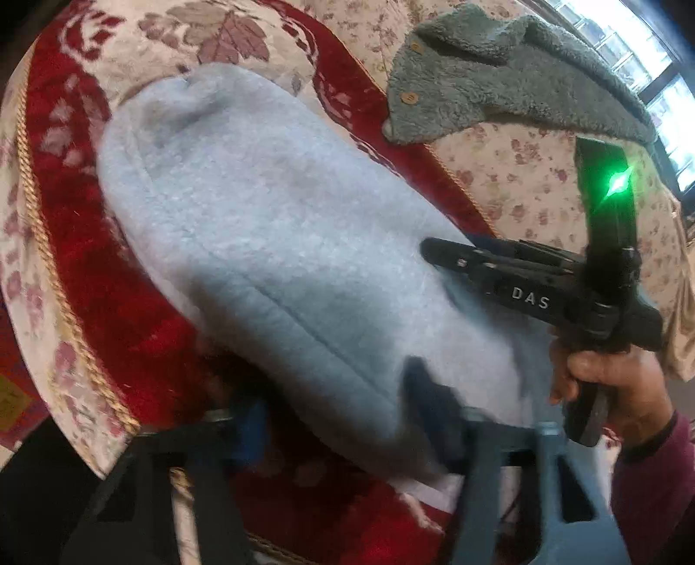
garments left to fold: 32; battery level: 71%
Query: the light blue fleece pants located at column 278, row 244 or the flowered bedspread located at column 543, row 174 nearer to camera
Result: The light blue fleece pants.
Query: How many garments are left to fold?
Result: There are 32 garments left to fold.
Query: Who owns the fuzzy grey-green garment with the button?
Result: I can't tell who owns it from the photo.
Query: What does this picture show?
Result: A hand holds a black gripper device marked DAS and lit by a green light over a pale grey-blue piece of clothing on a red and cream flowered cover, with a fuzzy grey-green garment lying nearby.
